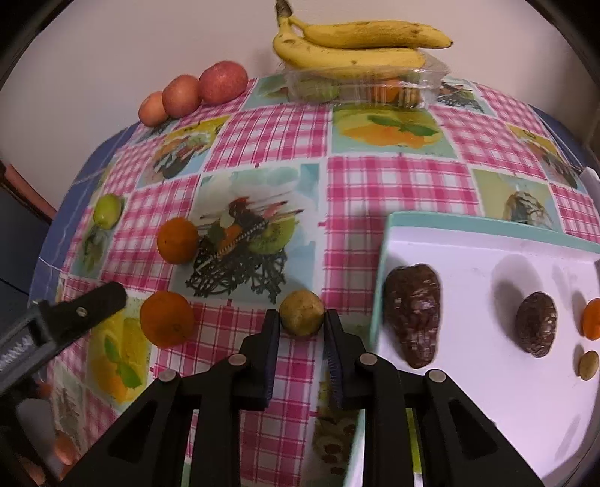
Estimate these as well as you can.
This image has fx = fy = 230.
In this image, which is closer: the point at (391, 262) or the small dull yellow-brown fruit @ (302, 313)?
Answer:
the small dull yellow-brown fruit @ (302, 313)
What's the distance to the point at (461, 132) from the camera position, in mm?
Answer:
170 mm
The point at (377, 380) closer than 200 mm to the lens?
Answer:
yes
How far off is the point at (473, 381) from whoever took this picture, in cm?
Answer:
9.5 cm
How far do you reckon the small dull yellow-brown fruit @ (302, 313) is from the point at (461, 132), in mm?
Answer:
239 mm
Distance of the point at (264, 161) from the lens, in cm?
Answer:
19.5 cm
